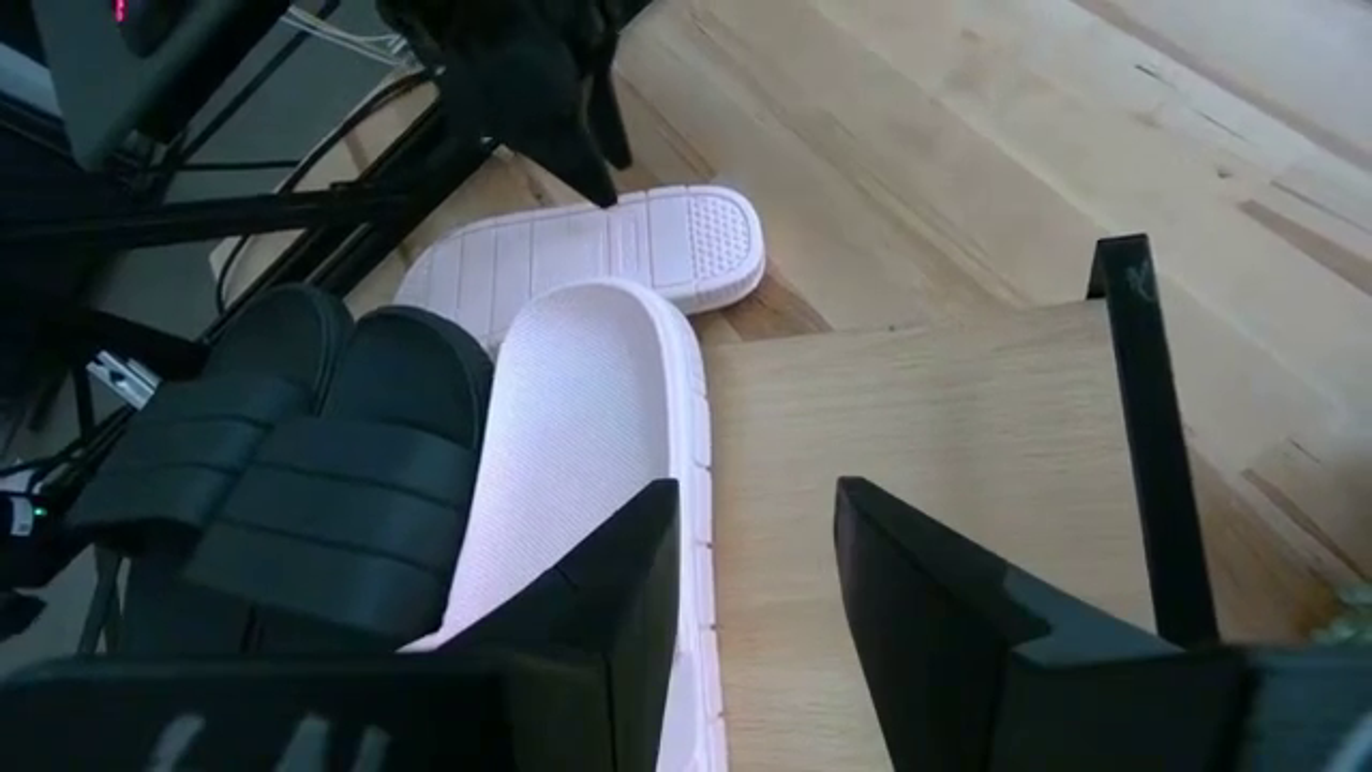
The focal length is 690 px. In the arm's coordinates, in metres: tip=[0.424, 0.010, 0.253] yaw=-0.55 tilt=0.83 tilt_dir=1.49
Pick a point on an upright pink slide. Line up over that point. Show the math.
Upright pink slide: pixel (601, 408)
Spot straight below the gripper: (964, 603)
Error right in the image ≈ -0.085 m
Error up in the image ≈ 0.053 m
Image right, in the arm's axes = (cos(yaw), sin(yaw)) = (cos(-0.55), sin(-0.55)) = (0.853, -0.523)
Image up, in the arm's axes = (-sin(yaw), cos(yaw)) = (0.523, 0.853)
Move = error right · image right + error up · image up = -0.085 · (0.853, -0.523) + 0.053 · (0.523, 0.853) = (-0.045, 0.090) m
Goal = tip + move = (0.424, 0.010) + (-0.045, 0.090) = (0.379, 0.100) m
Length of the move = √((-0.045)² + 0.090²) = 0.101 m
Lined up already (within 0.02 m)? 0.101 ≥ 0.02, so no
